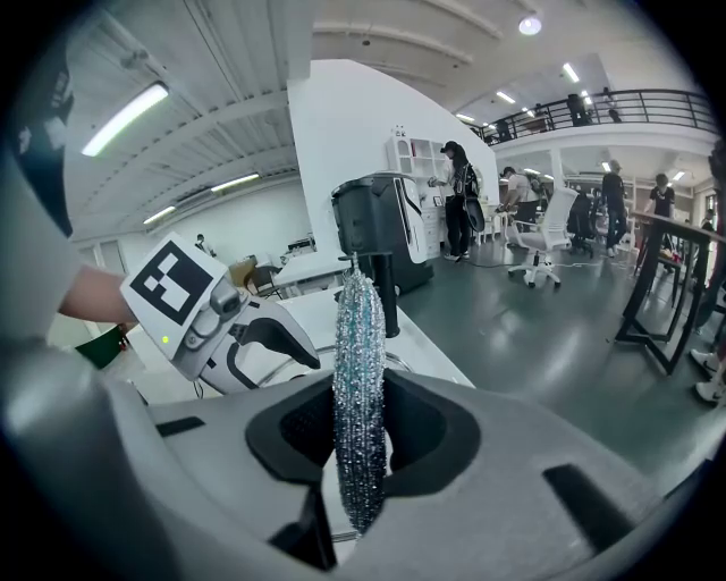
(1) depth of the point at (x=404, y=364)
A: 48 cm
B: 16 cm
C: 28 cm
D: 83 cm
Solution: C
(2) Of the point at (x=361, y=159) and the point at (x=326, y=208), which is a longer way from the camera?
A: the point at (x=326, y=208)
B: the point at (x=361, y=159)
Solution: B
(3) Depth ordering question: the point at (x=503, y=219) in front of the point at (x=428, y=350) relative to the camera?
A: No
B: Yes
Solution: A
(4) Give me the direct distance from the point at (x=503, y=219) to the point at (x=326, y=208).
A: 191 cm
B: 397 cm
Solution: B
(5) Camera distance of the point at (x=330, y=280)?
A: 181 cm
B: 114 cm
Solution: B
